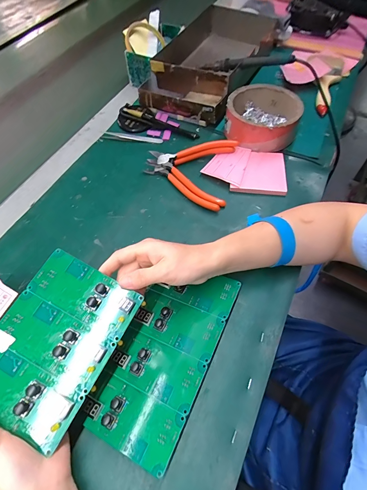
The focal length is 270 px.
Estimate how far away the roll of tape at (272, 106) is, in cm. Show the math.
Edges: (225, 114), (303, 114)
True size across the view ≈ 13.6 cm
Apparent size = 303 - 225 = 78 px
Distance = focal length × true size / apparent size = 270 × 13.6 / 78 = 47.1 cm
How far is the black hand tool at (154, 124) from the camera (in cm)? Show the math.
Edges: (117, 119), (199, 136)
True size across the view ≈ 15.2 cm
Apparent size = √((199 - 117)² + (136 - 119)²) = 84 px
Distance = focal length × true size / apparent size = 270 × 15.2 / 84 = 48.9 cm
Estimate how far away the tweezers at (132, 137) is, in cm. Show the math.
Edges: (102, 135), (162, 140)
True size across the view ≈ 11.0 cm
Apparent size = √((162 - 102)² + (140 - 135)²) = 60 px
Distance = focal length × true size / apparent size = 270 × 11.0 / 60 = 49.5 cm
